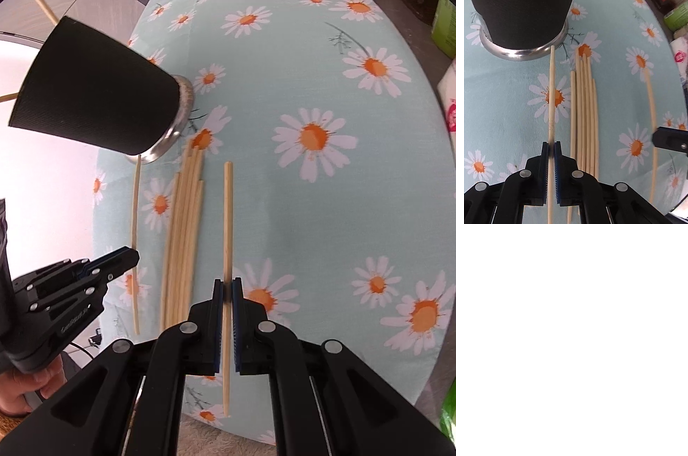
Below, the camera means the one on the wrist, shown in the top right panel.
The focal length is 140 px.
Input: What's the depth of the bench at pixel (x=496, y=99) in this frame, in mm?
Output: 138
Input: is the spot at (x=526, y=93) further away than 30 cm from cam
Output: Nope.
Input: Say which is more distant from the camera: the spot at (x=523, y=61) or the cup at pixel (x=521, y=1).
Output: spot at (x=523, y=61)
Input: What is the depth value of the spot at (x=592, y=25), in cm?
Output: 18.7
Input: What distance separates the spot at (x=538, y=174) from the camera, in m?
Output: 0.079
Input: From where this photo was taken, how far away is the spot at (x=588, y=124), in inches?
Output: 6.5
